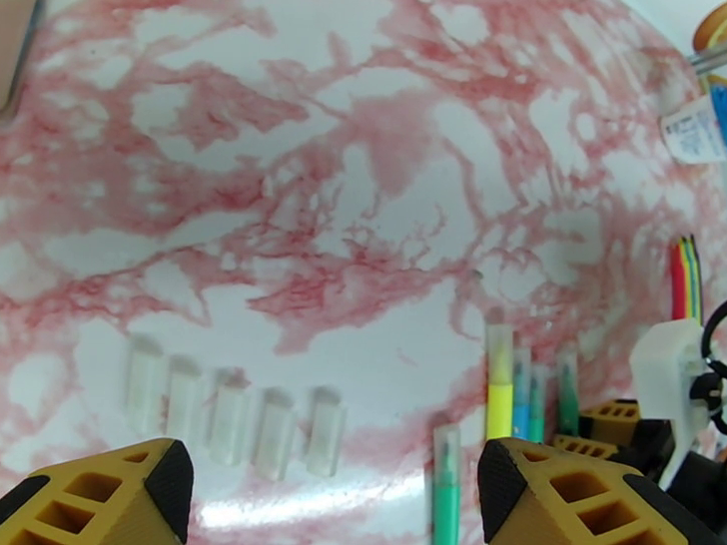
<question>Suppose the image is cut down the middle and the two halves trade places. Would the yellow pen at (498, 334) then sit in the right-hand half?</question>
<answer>no</answer>
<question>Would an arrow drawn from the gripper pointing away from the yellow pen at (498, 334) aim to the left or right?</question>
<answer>left</answer>
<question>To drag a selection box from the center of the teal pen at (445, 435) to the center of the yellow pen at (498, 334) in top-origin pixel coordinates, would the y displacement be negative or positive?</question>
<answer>negative</answer>
